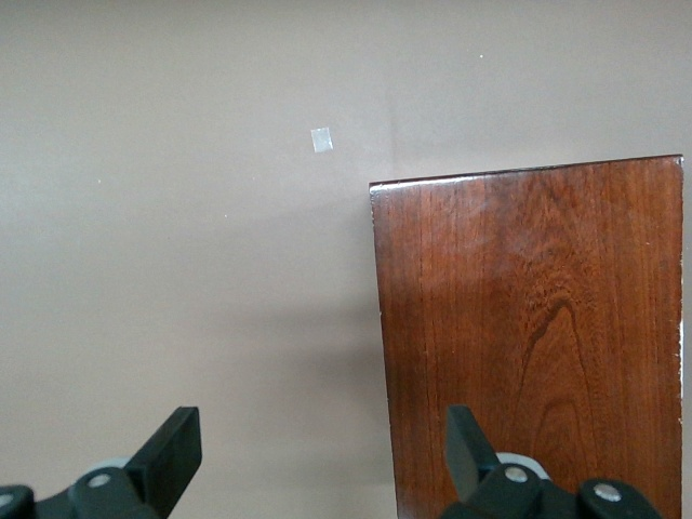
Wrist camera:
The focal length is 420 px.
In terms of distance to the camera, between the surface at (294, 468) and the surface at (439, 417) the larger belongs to the surface at (294, 468).
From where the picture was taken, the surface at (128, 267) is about fifty-nine centimetres away.
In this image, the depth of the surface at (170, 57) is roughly fifty-five centimetres.
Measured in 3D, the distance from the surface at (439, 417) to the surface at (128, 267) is forty-seven centimetres.
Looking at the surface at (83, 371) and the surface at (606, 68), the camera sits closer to the surface at (606, 68).
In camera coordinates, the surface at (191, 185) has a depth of fifty-seven centimetres.
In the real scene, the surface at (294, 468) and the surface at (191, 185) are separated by forty-three centimetres, point to point.
